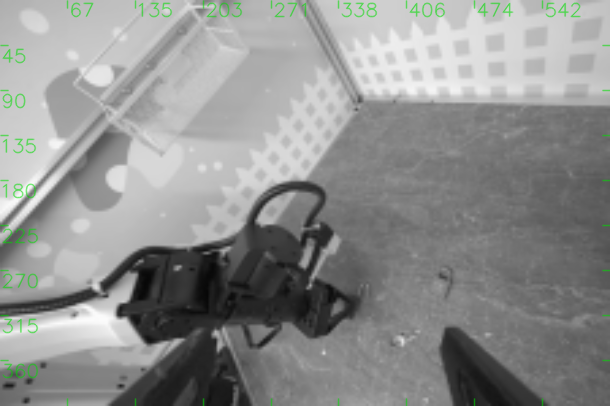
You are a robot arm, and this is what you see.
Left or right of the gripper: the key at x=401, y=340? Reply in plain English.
Going by the photo, right.
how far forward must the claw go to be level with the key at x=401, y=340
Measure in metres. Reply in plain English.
The key at x=401, y=340 is 0.18 meters ahead.
